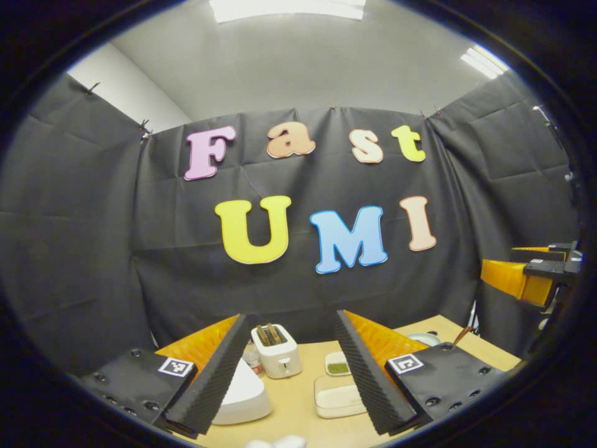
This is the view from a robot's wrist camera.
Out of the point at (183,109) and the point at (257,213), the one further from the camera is the point at (183,109).
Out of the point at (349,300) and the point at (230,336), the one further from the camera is the point at (349,300).
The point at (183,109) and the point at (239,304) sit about 216 centimetres from each other.
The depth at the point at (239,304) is 68 centimetres.
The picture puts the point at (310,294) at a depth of 70 centimetres.
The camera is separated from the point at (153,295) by 64 centimetres.
